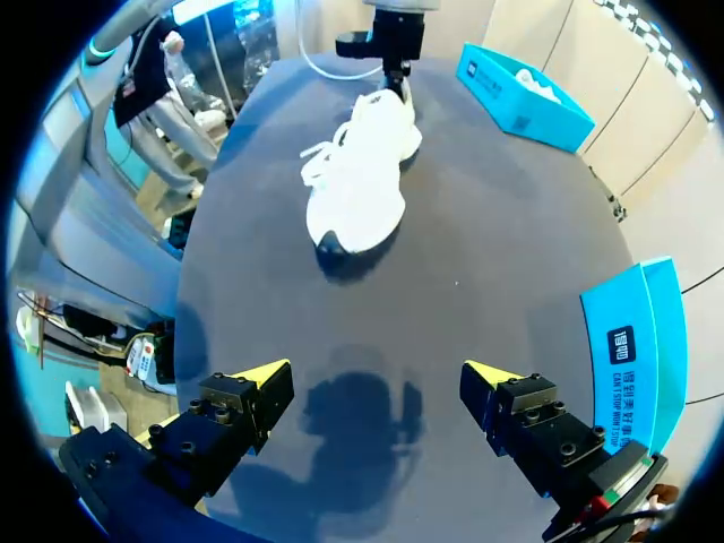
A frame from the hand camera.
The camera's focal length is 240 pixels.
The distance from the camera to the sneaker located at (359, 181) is 222 millimeters.
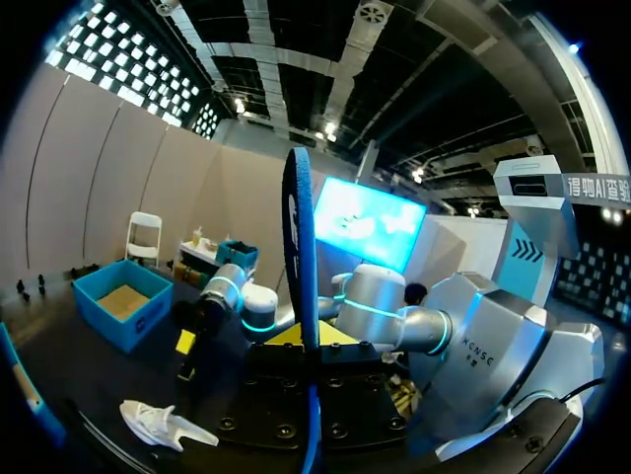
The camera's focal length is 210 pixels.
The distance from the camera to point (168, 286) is 702 millimeters.
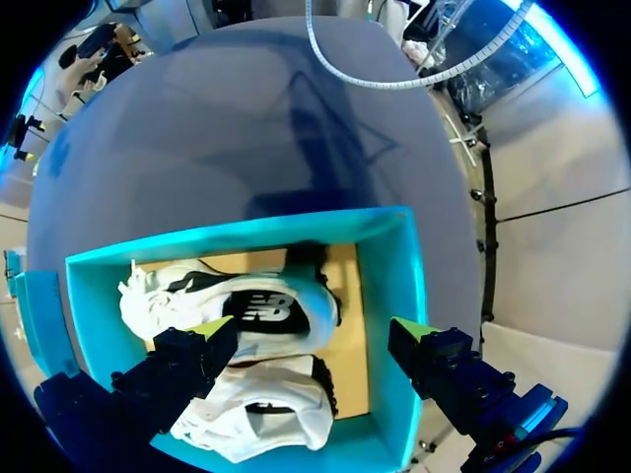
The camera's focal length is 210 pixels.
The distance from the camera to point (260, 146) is 278 millimeters.
